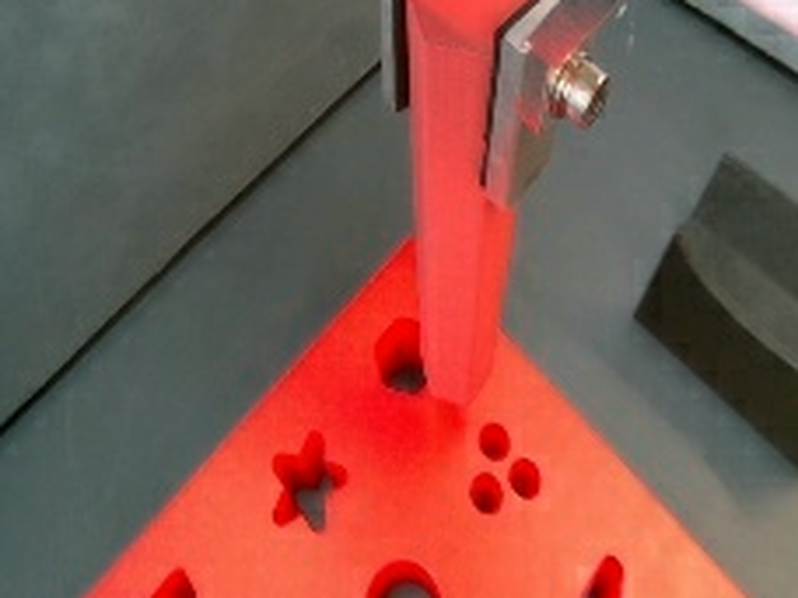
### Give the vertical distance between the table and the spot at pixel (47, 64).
9.6 centimeters.

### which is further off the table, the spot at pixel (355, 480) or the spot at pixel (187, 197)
The spot at pixel (355, 480).

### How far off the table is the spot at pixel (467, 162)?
21.1 centimeters.

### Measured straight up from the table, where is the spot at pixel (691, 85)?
0.0 centimeters.

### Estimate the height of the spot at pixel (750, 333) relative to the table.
5.6 centimeters.

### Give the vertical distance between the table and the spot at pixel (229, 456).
4.8 centimeters.

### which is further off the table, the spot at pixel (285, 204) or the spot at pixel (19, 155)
The spot at pixel (19, 155).

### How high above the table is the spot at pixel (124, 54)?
8.4 centimeters.

